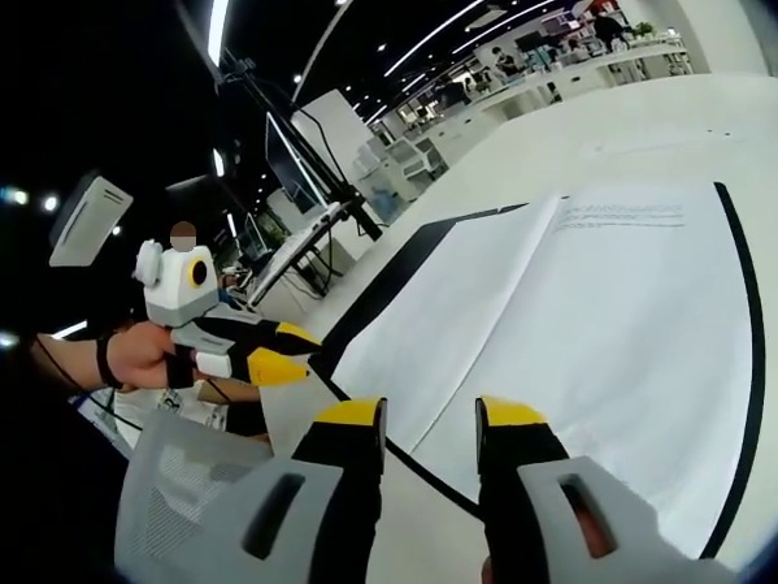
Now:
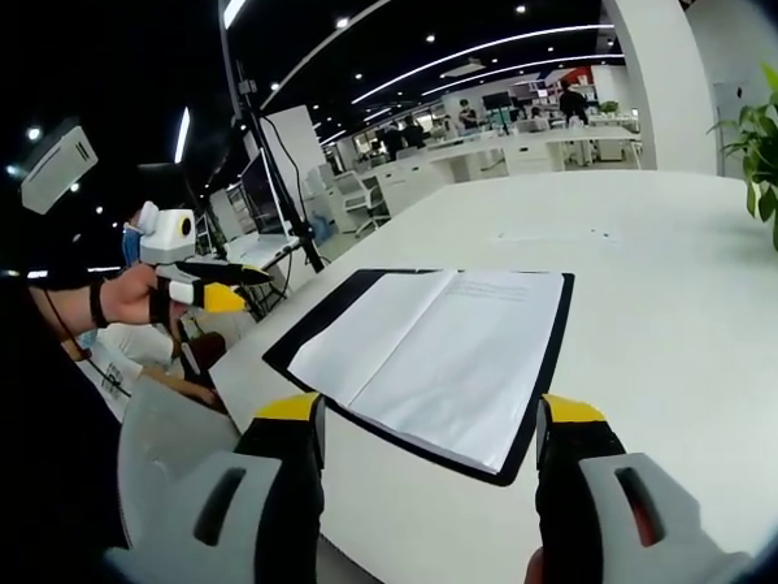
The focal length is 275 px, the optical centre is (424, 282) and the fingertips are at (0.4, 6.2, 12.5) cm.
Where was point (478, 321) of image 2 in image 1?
[622, 260]
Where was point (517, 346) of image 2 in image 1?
[705, 289]
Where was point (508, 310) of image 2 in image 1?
[666, 238]
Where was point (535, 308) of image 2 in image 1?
[705, 232]
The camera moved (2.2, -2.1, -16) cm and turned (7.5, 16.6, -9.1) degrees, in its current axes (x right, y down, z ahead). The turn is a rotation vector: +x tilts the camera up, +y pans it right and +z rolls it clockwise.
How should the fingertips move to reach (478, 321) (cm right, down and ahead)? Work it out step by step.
In image 1: (622, 260)
Lens distortion: too large to triangulate
Estimated depth ~ 35.4 cm
Right of the camera ~ 7.1 cm
Down from the camera ~ 5.2 cm
From the fingertips = (right, down, depth) - fingertips = (7.1, 5.2, 35.4) - (0.4, 6.2, 12.5) = (6.7, -1.0, 22.9) cm
Between the fingers? no
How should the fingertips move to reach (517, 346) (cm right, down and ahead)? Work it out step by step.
In image 1: (705, 289)
Lens distortion: too large to triangulate
Estimated depth ~ 29.5 cm
Right of the camera ~ 10.6 cm
Down from the camera ~ 7.4 cm
From the fingertips = (right, down, depth) - fingertips = (10.6, 7.4, 29.5) - (0.4, 6.2, 12.5) = (10.2, 1.2, 17.0) cm
Between the fingers? no
